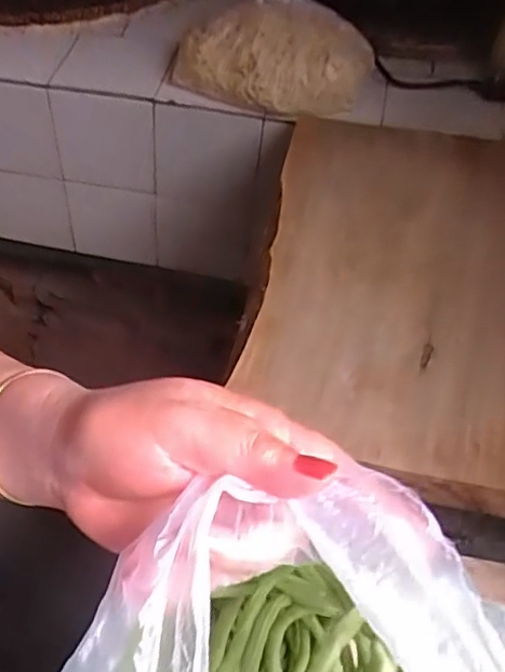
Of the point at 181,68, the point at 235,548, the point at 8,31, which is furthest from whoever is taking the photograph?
the point at 8,31

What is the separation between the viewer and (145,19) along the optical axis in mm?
901

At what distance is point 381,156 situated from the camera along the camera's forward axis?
0.78 meters

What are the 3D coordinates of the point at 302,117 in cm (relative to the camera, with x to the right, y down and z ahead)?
(5.6, -26.0, 80.9)

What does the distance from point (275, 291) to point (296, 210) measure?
104mm

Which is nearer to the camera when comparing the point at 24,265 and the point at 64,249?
the point at 64,249

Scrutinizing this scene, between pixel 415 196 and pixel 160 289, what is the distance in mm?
529

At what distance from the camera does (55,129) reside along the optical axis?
2.908 feet

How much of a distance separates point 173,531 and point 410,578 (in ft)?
0.26

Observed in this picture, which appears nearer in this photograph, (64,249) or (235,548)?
(235,548)

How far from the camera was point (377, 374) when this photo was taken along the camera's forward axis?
58.7 centimetres

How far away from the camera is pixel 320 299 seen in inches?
25.36

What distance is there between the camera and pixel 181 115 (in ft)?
2.72

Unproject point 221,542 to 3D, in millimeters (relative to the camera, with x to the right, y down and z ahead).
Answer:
(-11, 72, 214)

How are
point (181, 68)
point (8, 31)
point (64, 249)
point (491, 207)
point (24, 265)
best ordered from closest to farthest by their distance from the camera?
point (491, 207), point (181, 68), point (8, 31), point (64, 249), point (24, 265)

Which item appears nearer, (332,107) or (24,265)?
(332,107)

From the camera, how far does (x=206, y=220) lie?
96.5 cm

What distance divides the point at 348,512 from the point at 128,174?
30.79 inches

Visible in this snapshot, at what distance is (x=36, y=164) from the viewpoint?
93.8 cm

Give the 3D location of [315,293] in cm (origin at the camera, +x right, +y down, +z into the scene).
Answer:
(6.0, -4.0, 65.0)

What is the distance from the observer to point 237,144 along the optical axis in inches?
33.16

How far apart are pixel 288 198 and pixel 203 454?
0.52 metres

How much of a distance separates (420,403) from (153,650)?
42.3cm
